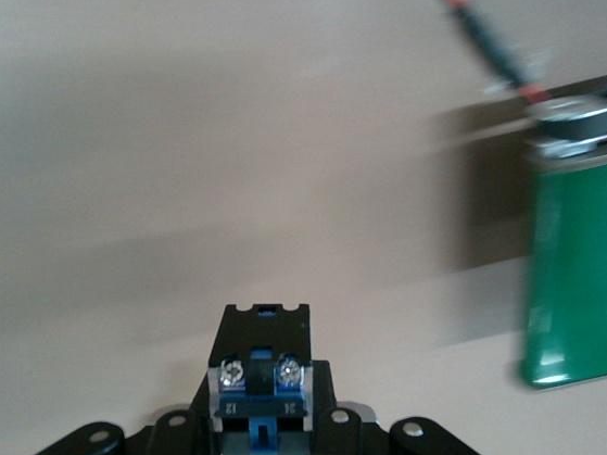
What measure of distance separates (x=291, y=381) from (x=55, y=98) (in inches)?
7.62

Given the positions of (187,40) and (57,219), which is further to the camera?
(57,219)

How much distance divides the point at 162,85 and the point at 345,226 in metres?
0.136

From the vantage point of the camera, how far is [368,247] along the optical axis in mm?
281

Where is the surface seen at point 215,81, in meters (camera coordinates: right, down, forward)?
(-0.046, -0.077, 0.221)

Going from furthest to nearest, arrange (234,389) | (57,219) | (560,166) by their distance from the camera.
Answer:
(57,219) → (560,166) → (234,389)

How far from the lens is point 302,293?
0.293m

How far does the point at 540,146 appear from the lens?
0.656 ft

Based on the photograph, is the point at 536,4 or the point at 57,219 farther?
the point at 57,219

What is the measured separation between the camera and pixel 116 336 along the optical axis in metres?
0.289

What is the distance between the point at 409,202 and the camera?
0.884ft

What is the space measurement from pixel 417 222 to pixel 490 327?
121 millimetres

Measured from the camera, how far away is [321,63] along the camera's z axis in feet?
0.733

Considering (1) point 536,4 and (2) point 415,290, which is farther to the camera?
(2) point 415,290

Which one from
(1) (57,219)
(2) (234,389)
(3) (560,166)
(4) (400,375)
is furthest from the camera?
(4) (400,375)

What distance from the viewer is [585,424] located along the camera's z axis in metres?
0.411

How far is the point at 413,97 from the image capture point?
0.238 m

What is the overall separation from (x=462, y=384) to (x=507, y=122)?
22.5 cm

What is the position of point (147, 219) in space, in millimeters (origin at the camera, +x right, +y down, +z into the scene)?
(-94, -5, 252)

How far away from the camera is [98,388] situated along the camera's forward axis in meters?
0.309

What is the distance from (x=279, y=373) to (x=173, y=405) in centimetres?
25.5

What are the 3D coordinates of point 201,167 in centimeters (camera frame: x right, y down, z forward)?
(-5.9, -3.4, 24.1)

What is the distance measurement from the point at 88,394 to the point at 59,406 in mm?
26
